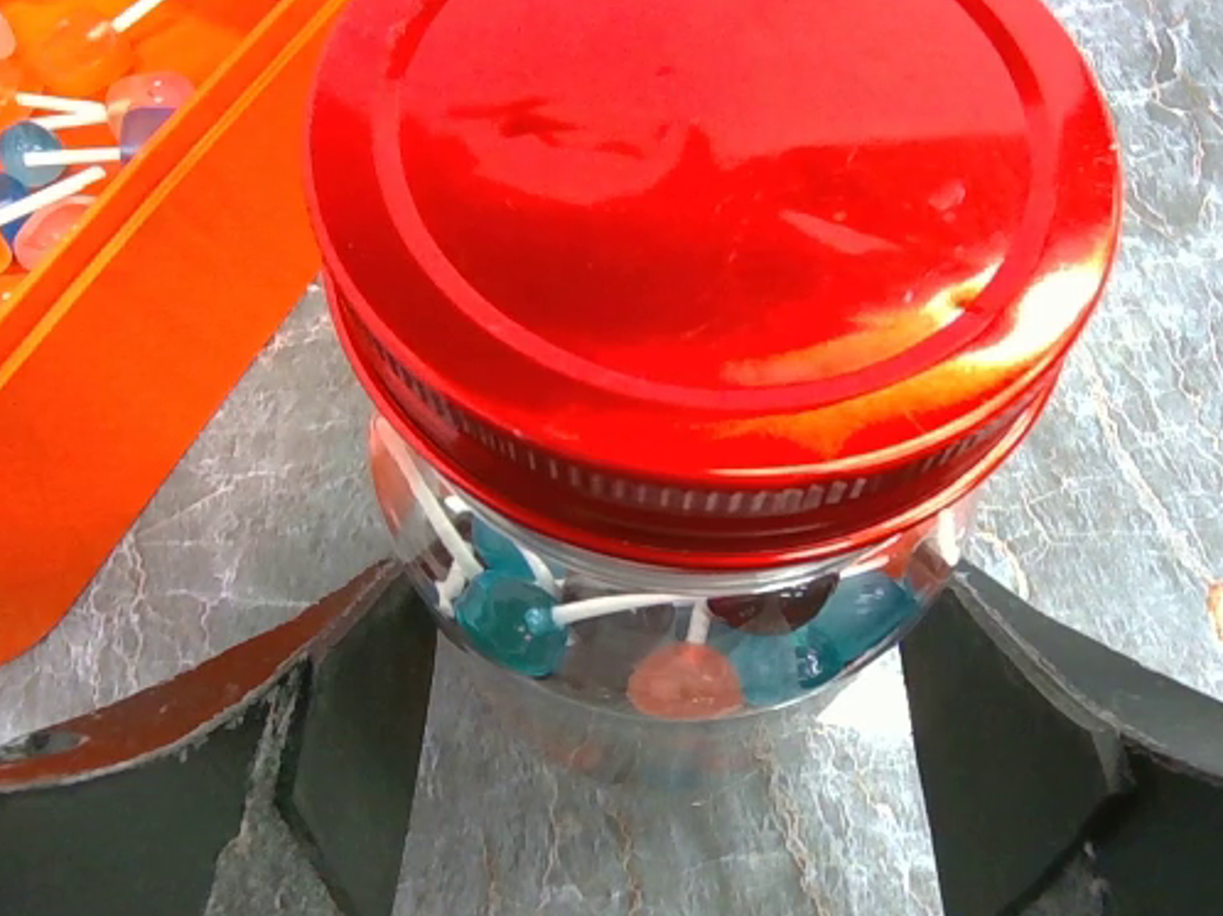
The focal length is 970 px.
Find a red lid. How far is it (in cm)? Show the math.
Position in the image: (715, 170)
Opposite edges: (313, 211), (1118, 211)
Size in pixels = 1118 - 313 = 805 px
Physical size ≈ 5.8 cm
Distance = focal length * physical size / size in pixels = 970 * 5.8 / 805 = 7.0 cm
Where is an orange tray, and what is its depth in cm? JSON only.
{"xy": [50, 433], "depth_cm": 16.6}
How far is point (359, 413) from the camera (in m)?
0.211
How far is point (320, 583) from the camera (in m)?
0.194
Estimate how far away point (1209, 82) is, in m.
0.276
